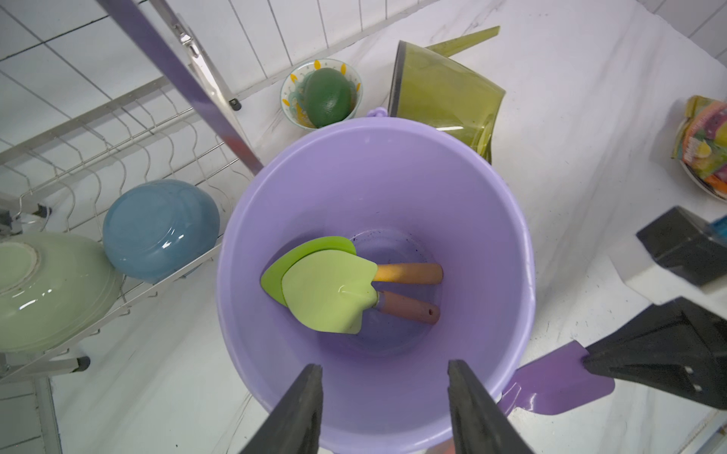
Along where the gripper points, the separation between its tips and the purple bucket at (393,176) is 7 inches.
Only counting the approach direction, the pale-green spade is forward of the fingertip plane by 5 inches.
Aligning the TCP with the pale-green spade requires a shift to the left.
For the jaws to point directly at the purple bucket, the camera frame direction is up.
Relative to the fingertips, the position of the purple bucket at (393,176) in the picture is higher.
